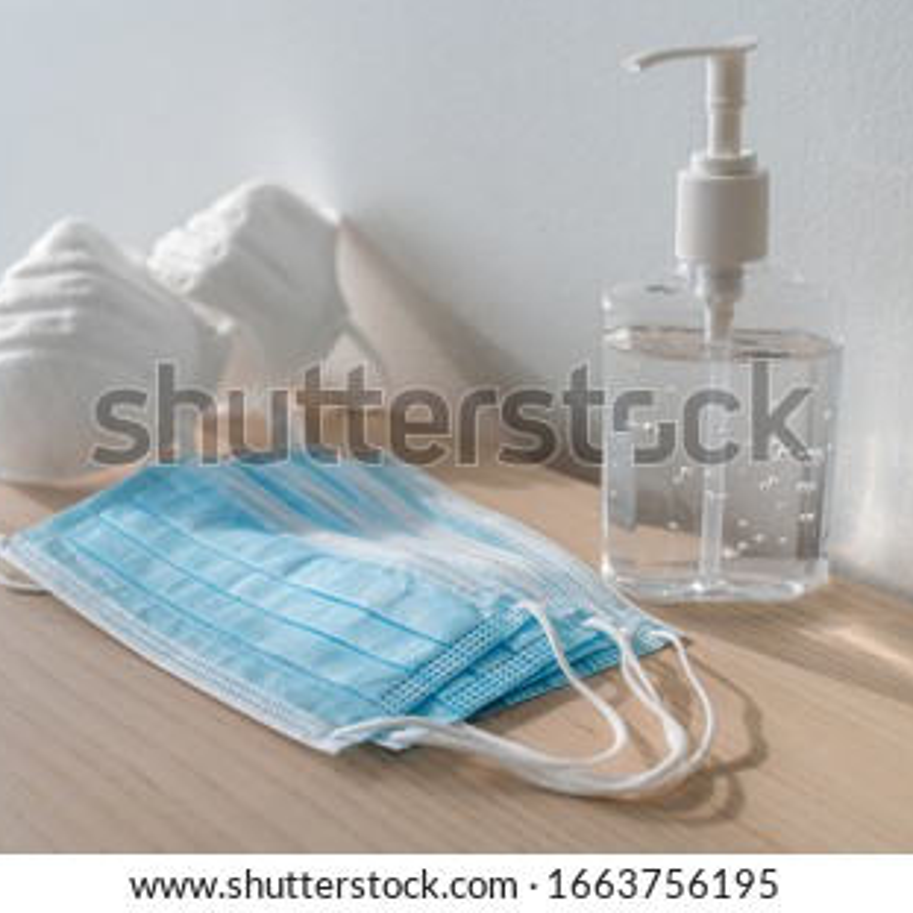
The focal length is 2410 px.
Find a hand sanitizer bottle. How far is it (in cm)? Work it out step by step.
Pixel: (720, 391)
Opposite edges: (714, 597), (720, 45)
Size in the image = √((720 - 714)² + (597 - 45)²) = 552 px
Actual size ≈ 16.6 cm
Distance from the camera = focal length · actual size / size in the image = 2410 · 16.6 / 552 = 72.5 cm
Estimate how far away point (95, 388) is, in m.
0.793
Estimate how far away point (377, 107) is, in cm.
85.8
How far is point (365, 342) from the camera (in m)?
0.894
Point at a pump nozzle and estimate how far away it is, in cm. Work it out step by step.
Pixel: (720, 165)
Opposite edges: (708, 45), (726, 265)
Size in the image = √((726 - 708)² + (265 - 45)²) = 221 px
Actual size ≈ 6.2 cm
Distance from the camera = focal length · actual size / size in the image = 2410 · 6.2 / 221 = 67.6 cm
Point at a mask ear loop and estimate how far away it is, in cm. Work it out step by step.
Pixel: (573, 767)
Opposite edges: (339, 732), (714, 720)
Size in the image = √((714 - 339)² + (732 - 720)²) = 375 px
Actual size ≈ 9.8 cm
Distance from the camera = focal length · actual size / size in the image = 2410 · 9.8 / 375 = 63.0 cm
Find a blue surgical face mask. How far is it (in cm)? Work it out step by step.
Pixel: (353, 609)
Opposite edges: (1, 538), (706, 697)
Size in the image = √((706 - 1)² + (697 - 538)²) = 723 px
Actual size ≈ 21.2 cm
Distance from the camera = focal length · actual size / size in the image = 2410 · 21.2 / 723 = 70.7 cm
